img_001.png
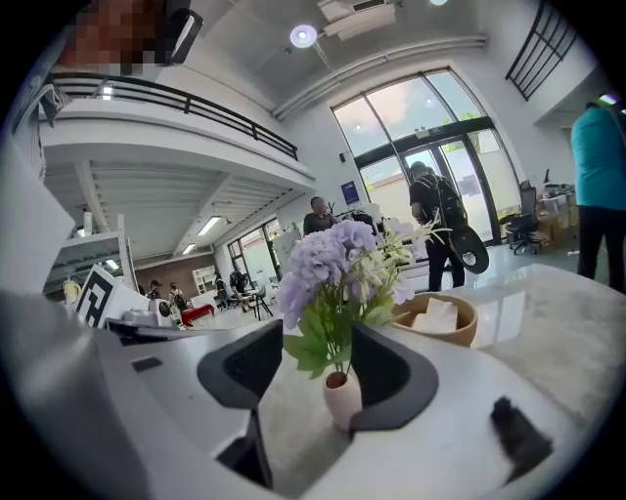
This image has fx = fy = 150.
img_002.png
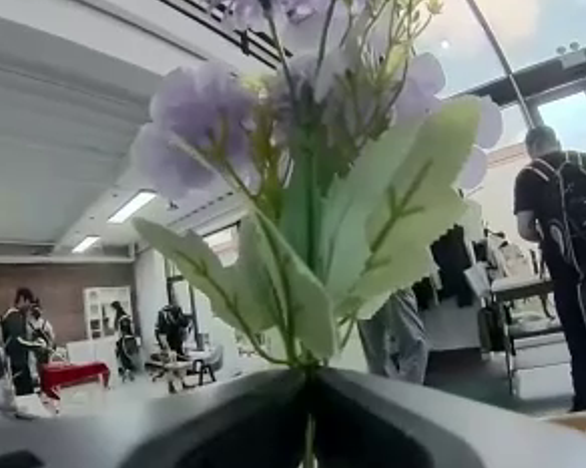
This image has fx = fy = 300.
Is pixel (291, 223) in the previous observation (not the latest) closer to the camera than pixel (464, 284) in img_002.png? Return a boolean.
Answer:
False
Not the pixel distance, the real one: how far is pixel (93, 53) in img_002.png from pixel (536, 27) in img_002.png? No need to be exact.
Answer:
4.3 m
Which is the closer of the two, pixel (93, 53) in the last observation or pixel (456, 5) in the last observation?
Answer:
Pixel (93, 53) in the last observation
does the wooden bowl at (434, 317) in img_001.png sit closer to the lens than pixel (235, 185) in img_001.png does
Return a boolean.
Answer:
True
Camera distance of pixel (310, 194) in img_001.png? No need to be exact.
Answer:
3.5 m
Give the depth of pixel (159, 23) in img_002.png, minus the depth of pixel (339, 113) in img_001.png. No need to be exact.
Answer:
-1.4 m
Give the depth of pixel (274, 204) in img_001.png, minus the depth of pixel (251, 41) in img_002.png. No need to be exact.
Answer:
1.1 m
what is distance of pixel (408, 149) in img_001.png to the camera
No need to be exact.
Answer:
2.5 m
